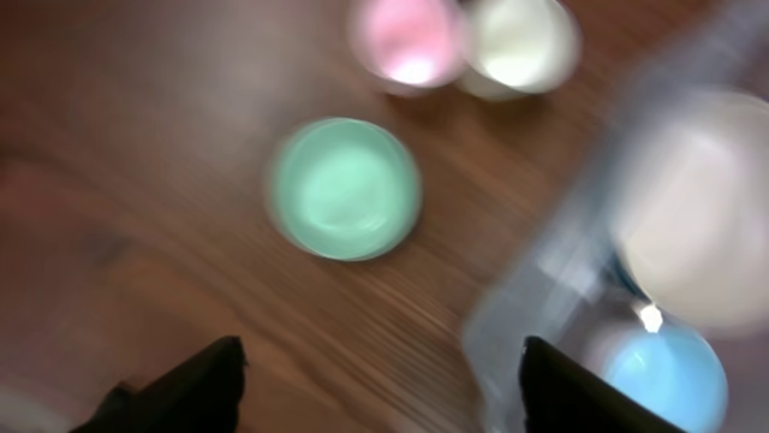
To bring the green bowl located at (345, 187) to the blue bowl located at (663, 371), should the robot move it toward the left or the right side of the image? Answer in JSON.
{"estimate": "right"}
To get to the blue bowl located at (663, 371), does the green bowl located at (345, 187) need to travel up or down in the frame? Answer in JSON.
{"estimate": "down"}
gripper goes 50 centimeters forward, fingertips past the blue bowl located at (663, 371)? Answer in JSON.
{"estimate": true}
